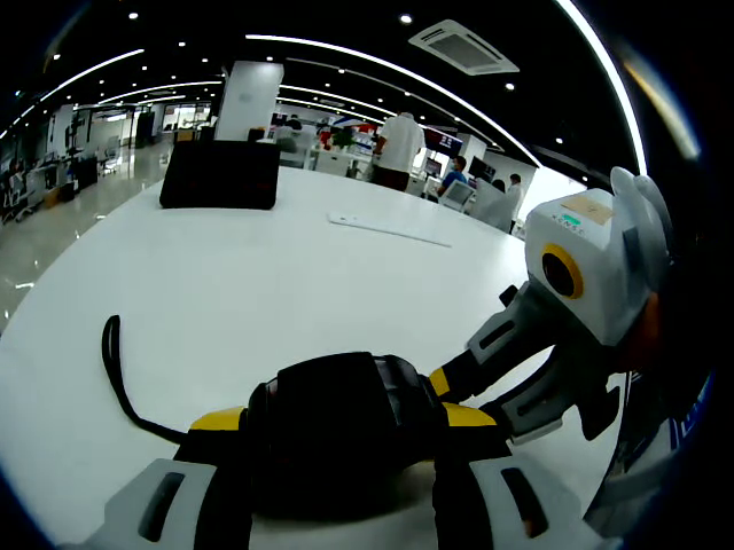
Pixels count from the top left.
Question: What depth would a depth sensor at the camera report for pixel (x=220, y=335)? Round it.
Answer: 17 centimeters

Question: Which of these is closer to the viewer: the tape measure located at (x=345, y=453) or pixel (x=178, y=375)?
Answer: the tape measure located at (x=345, y=453)

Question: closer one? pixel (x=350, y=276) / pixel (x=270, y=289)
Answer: pixel (x=270, y=289)

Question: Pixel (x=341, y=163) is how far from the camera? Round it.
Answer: 297 centimeters

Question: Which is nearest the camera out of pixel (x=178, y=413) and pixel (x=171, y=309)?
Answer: pixel (x=178, y=413)

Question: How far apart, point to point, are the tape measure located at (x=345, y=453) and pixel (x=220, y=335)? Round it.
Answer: 15 centimeters

